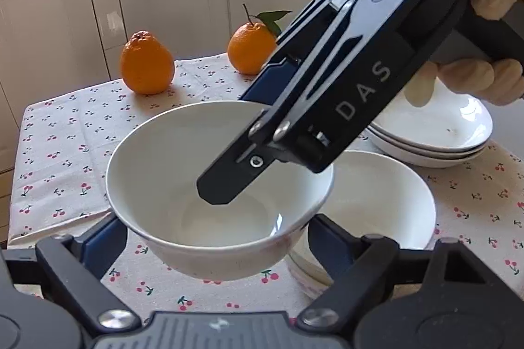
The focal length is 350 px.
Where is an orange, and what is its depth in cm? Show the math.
Pixel: (146, 63)
Endpoints: (125, 45), (167, 87)
Size in the image = √((167 − 125)² + (87 − 45)²) = 59 px
Real size ≈ 8.8 cm
Distance from the camera = focal length × real size / size in the image = 350 × 8.8 / 59 = 52.2 cm
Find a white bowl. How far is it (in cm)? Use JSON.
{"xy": [185, 147], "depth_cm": 19.7}
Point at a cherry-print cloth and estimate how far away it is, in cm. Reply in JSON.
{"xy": [494, 203], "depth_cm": 27.0}
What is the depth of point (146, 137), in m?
0.186
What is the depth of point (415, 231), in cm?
19.1
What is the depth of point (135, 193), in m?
0.167
